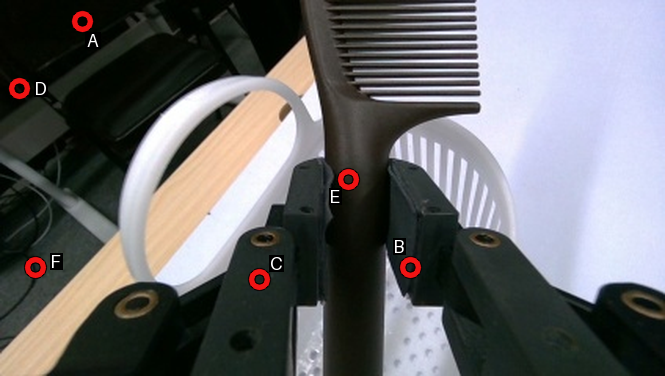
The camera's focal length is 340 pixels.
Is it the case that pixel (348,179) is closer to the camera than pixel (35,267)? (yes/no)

yes

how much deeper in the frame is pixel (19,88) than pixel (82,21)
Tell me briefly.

Pixel (19,88) is farther from the camera than pixel (82,21) by 0.537 m.

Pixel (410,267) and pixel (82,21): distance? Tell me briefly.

Pixel (410,267) and pixel (82,21) are 0.929 m apart.

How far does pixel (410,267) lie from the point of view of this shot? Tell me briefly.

Pixel (410,267) is at a depth of 0.084 m.

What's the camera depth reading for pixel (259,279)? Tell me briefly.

From the viewpoint of this photo, pixel (259,279) is 0.062 m away.

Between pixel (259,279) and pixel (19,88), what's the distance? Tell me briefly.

The 3D distance between pixel (259,279) and pixel (19,88) comes to 1.709 m.

